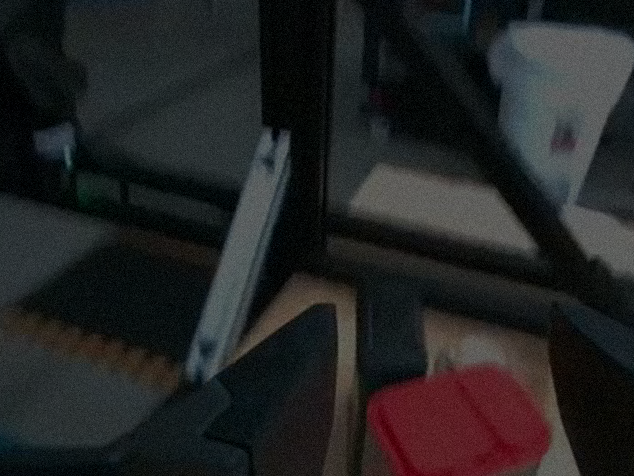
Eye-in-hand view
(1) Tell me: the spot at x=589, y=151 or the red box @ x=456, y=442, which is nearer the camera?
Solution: The red box @ x=456, y=442 is closer.
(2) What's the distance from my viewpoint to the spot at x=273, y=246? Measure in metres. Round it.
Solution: About 0.42 m.
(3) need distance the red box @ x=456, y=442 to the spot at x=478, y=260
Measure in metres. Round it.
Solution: Estimated: 0.22 m.
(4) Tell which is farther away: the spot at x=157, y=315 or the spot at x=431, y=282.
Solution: Farther: the spot at x=157, y=315
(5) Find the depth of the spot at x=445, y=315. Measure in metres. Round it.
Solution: Looks like 0.40 m.
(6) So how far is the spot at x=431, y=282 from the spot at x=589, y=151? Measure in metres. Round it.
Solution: The distance is about 1.91 m.
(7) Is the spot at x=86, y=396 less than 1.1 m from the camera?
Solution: No.
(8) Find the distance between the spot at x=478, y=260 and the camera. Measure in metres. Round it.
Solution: It's 0.42 m away.
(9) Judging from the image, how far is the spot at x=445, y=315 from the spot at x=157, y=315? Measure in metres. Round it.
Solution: Roughly 1.36 m.
